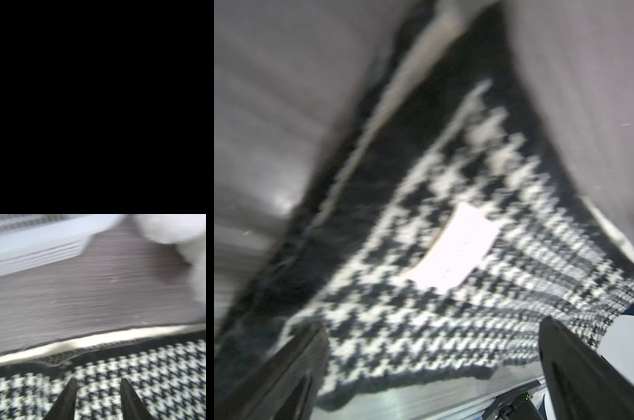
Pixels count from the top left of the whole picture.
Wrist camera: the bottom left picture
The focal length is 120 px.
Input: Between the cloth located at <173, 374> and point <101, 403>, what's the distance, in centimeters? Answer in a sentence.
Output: The Euclidean distance from the cloth located at <173, 374> to point <101, 403> measures 13.3 cm.
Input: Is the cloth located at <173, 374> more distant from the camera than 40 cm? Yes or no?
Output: No.
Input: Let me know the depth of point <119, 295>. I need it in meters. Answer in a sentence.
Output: The range from the camera to point <119, 295> is 0.200 m.
